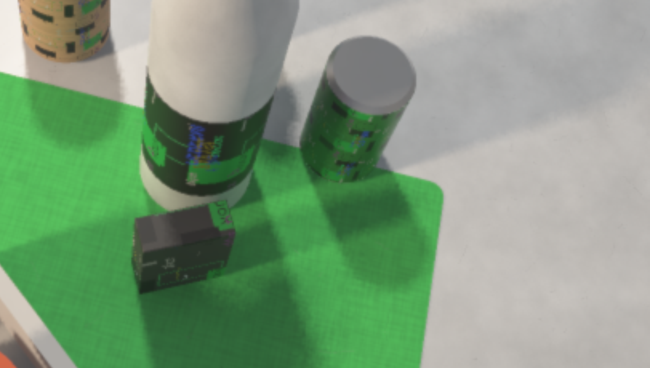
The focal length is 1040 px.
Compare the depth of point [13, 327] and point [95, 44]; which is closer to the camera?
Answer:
Point [13, 327].
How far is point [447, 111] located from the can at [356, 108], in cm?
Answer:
Approx. 17.6 cm.
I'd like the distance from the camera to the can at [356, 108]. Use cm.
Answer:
Approx. 73.0 cm.
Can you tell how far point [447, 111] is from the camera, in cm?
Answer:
Approx. 88.6 cm.
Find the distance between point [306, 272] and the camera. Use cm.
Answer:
Approx. 79.9 cm.
